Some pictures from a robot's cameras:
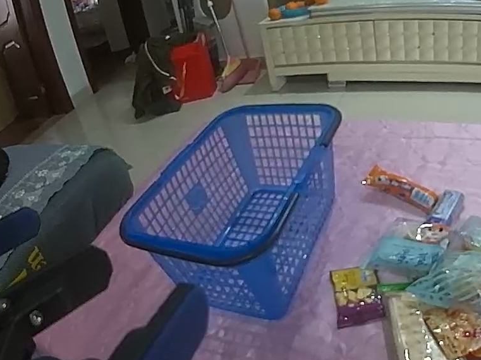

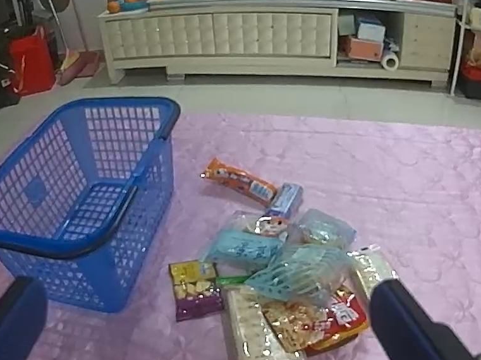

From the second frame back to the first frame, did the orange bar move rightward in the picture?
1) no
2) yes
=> 2
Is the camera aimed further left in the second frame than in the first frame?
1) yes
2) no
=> 2
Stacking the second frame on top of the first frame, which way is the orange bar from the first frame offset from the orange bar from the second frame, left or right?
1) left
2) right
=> 2
